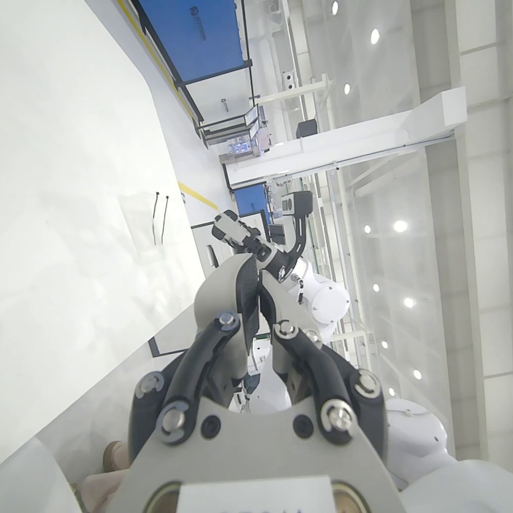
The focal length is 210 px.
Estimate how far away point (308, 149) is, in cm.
302.1
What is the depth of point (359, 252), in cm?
417.8
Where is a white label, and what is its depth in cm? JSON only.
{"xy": [296, 494], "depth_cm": 4.7}
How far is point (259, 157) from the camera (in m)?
3.123
